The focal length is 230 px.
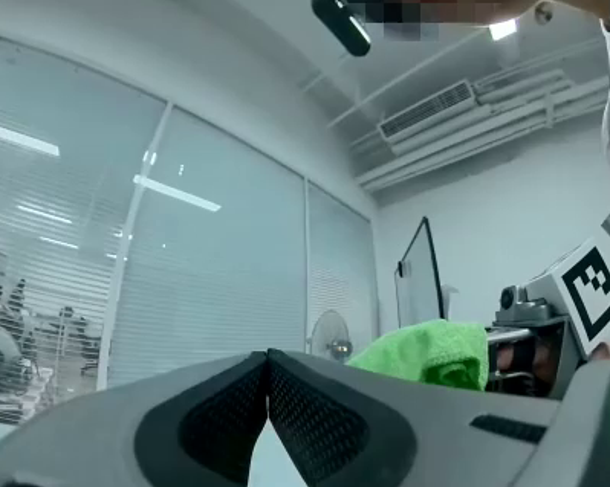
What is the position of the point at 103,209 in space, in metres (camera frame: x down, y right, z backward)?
(-0.132, -0.780, -0.683)

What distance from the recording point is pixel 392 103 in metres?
2.106

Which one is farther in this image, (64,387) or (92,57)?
(92,57)

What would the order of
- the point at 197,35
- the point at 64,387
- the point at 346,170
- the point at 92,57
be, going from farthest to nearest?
the point at 346,170
the point at 197,35
the point at 92,57
the point at 64,387

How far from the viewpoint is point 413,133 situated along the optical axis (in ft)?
6.337

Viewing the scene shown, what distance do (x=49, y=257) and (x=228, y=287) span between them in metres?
0.777

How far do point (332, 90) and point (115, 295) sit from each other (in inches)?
94.28

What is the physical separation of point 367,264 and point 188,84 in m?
2.051

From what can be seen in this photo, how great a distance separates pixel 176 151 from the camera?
981 mm

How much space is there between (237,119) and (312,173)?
0.733m

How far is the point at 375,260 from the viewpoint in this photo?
2371 millimetres

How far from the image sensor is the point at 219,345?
0.968 metres

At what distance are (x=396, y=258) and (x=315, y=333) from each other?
1.338 meters

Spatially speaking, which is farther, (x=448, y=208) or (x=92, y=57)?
(x=448, y=208)

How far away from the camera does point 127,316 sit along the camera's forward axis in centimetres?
69.4

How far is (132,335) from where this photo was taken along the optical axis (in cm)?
69.3

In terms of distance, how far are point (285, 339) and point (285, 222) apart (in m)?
0.720

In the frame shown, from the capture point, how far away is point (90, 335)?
0.571 meters

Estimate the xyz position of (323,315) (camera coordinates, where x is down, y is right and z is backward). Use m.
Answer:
(0.488, 0.132, -1.556)

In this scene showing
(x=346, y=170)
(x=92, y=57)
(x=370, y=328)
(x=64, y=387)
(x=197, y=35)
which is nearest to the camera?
(x=64, y=387)

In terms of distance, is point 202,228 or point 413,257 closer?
point 202,228

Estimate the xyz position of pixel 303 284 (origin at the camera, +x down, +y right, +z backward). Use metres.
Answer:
(0.265, -0.006, -1.479)

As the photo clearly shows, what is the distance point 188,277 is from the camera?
925 mm
